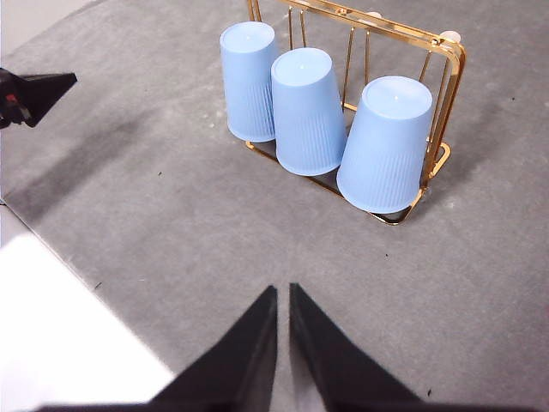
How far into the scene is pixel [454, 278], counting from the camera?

The camera is separated from pixel [454, 278] by 37.2 centimetres.

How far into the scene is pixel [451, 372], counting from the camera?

The camera is separated from pixel [451, 372] by 32.9 centimetres.

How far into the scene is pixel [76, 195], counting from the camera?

The camera is separated from pixel [76, 195] by 50.6 centimetres.

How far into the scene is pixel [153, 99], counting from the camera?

The camera is separated from pixel [153, 99] by 59.2 centimetres.

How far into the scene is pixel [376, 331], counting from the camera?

The camera is separated from pixel [376, 331] by 35.6 centimetres.

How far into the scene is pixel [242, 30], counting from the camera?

The camera is separated from pixel [242, 30] by 39.7 centimetres.

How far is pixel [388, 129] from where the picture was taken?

The distance from the camera to pixel [388, 129] comes out to 30.8 centimetres.

